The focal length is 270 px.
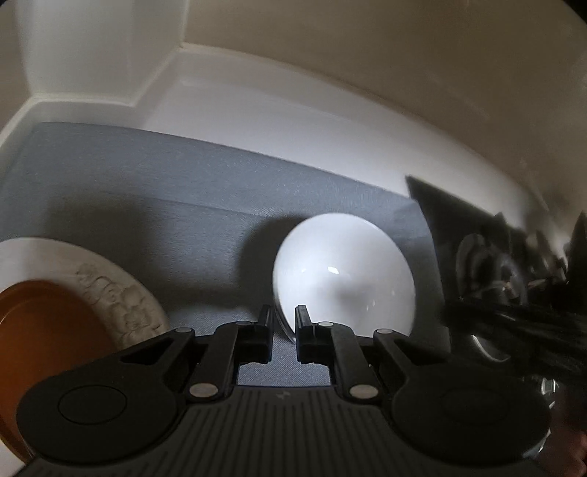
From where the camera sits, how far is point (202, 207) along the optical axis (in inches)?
9.80

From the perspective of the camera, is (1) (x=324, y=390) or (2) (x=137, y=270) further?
(2) (x=137, y=270)

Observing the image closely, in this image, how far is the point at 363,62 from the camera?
1.026ft

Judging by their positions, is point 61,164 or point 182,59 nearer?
point 61,164

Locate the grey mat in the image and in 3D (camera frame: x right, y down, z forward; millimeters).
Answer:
(183,191), at (-101, -55, 248)

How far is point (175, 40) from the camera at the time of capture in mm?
269

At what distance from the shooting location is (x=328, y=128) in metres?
0.371

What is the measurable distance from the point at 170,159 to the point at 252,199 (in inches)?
3.85

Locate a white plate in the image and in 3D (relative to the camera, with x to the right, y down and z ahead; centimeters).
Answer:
[121,297], at (-11.8, 3.5, 16.8)

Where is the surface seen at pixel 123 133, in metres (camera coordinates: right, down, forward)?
(-0.178, -0.125, 0.241)

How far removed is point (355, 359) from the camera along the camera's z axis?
0.251ft

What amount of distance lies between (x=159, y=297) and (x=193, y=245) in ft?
0.181

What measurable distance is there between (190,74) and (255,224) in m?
0.262

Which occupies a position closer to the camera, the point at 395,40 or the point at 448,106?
the point at 395,40

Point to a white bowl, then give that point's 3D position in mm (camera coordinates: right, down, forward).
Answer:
(345, 271), at (45, 18, 214)

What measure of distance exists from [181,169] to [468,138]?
481 millimetres

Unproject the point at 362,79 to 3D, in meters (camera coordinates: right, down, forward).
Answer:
(0.110, -0.248, 0.339)

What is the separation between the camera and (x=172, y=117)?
0.966 feet

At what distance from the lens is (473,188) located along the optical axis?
1.491 ft

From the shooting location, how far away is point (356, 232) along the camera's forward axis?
20.9 centimetres
